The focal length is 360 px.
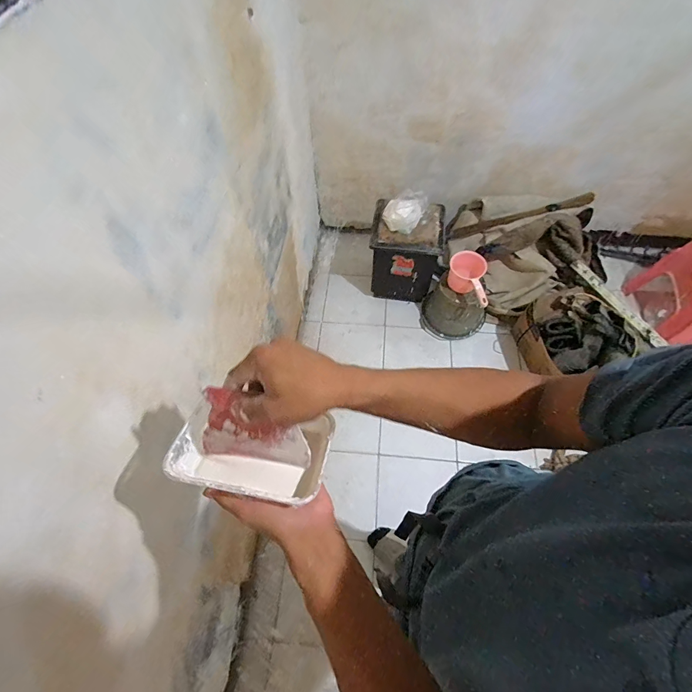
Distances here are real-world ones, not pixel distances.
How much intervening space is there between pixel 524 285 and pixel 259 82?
1218mm

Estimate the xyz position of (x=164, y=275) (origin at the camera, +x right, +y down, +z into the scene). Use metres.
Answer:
(-0.285, -0.110, 0.563)

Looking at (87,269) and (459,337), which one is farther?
(459,337)

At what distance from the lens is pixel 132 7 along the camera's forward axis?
18.04 inches

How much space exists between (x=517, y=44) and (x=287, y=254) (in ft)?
3.17

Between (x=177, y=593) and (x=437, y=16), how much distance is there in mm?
1631

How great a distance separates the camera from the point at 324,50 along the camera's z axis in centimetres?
123.9

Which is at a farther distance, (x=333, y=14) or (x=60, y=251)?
(x=333, y=14)

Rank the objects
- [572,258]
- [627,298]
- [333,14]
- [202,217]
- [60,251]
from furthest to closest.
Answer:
1. [627,298]
2. [572,258]
3. [333,14]
4. [202,217]
5. [60,251]

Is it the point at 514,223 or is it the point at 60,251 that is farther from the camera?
the point at 514,223

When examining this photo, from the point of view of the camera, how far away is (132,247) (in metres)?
0.48

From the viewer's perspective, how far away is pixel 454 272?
4.602ft

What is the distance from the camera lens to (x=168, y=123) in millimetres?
560

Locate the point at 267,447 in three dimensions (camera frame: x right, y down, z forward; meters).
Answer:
(-0.088, 0.114, 0.402)

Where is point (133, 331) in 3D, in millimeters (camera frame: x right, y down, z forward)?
(-297, -20, 502)

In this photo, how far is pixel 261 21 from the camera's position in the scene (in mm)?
1156

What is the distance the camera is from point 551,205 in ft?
5.10

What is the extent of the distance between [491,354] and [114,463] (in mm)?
1431

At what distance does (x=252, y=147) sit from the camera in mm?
911

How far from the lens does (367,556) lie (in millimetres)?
1169

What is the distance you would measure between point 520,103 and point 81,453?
63.93 inches

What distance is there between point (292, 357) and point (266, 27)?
4.457 feet

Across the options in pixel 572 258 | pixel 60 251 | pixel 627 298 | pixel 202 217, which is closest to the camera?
pixel 60 251
